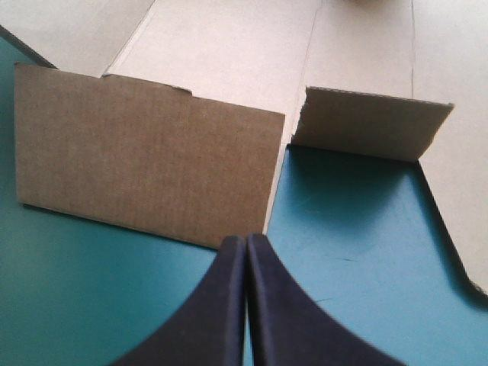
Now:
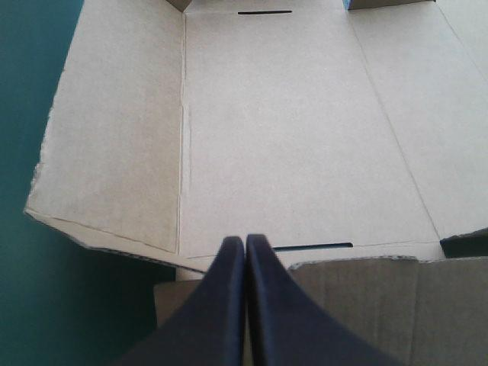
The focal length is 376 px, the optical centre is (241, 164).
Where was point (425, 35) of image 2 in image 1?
[423, 33]
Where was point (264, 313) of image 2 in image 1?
on the gripper
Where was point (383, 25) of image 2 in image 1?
[382, 24]
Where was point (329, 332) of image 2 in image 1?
on the gripper
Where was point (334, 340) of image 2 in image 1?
on the gripper
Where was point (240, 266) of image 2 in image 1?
on the gripper
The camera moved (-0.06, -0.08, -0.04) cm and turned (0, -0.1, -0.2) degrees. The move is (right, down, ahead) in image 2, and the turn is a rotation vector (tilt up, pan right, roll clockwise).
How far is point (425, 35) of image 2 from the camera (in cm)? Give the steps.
Match in image 1: (423, 33)
Lens distortion: small
Without the rotation = (423, 33) rotated by (0, 0.1, 0.2) degrees = (424, 34)
Disparity in x = 424 - 425 = -1 px, too small to triangulate
Estimated depth ≈ 39.9 cm
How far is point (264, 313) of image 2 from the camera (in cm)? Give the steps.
Match in image 1: it moves with the camera, so can't triangulate
Estimated depth ≈ 7.5 cm
